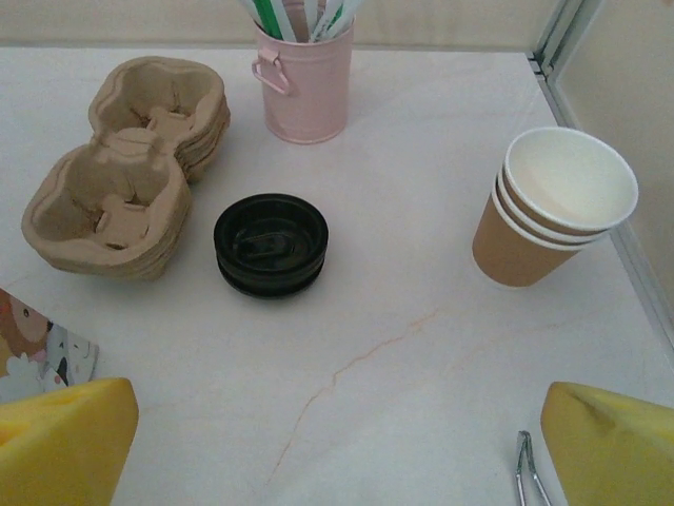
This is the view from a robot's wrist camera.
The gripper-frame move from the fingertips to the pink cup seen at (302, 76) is 3.4cm to the left, 4.7cm up and 33.8cm forward.
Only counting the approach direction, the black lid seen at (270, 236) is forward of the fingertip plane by 25.0cm.
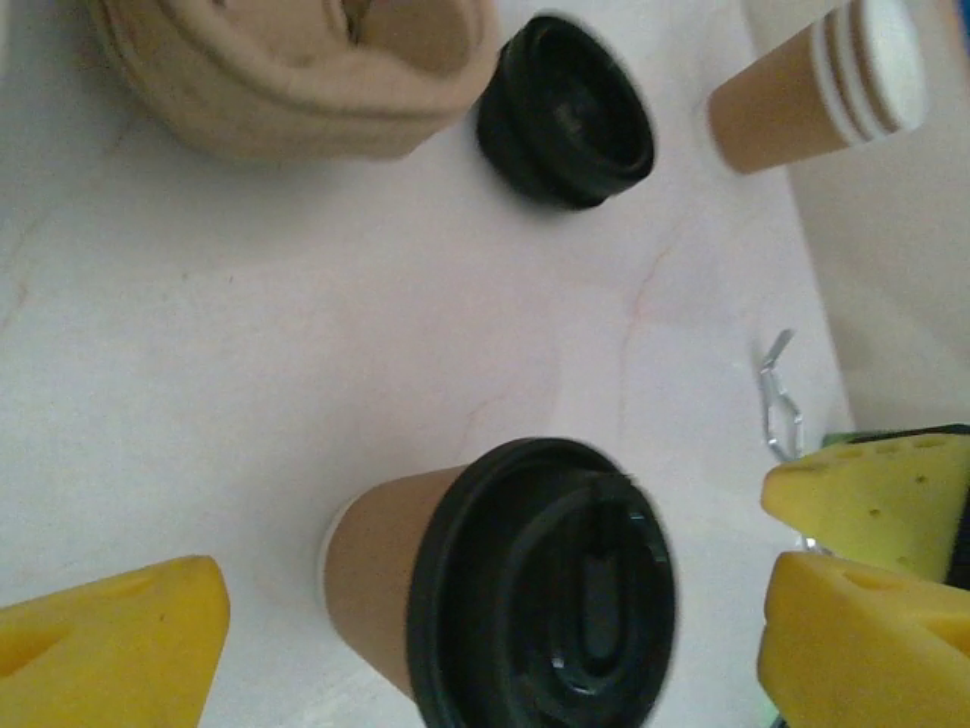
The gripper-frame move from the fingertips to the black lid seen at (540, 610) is 1.1cm to the right, 4.1cm down and 3.2cm forward.
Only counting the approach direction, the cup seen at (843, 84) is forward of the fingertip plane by 31.3cm.
